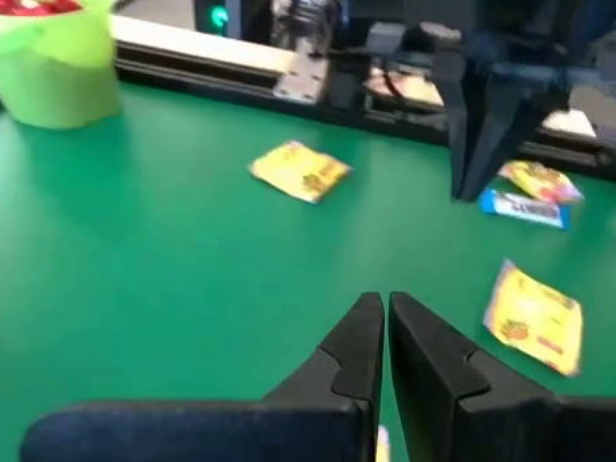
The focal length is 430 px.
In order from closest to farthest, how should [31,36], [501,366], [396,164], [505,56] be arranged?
[501,366]
[505,56]
[31,36]
[396,164]

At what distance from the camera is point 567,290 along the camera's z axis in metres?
0.367

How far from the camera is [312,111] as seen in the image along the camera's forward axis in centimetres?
52.5

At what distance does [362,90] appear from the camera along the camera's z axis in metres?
0.506

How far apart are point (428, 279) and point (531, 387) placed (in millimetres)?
315

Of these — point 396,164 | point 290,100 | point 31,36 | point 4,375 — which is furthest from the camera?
point 290,100

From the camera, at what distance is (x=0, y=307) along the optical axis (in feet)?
1.052

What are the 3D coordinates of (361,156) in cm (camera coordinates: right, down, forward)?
(6.1, -8.3, 48.6)

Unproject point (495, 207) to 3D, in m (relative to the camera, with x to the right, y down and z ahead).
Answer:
(0.194, -0.024, 0.433)

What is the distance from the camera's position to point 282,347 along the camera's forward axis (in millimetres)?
311

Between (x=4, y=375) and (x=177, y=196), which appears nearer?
(x=4, y=375)

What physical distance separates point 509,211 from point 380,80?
0.247 meters

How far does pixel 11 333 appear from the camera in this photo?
0.308 meters

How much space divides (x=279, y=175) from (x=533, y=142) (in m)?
0.333

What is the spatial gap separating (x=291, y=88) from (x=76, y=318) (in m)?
0.354

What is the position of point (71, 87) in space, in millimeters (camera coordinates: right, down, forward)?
(-230, -141, 447)

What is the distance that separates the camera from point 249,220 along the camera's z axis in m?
0.400

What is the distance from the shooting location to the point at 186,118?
0.509 m

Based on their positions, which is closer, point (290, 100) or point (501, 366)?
point (501, 366)

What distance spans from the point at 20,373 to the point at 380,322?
29.1 cm

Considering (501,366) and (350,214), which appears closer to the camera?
(501,366)

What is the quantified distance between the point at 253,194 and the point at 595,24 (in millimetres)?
303

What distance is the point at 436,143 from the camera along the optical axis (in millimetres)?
514
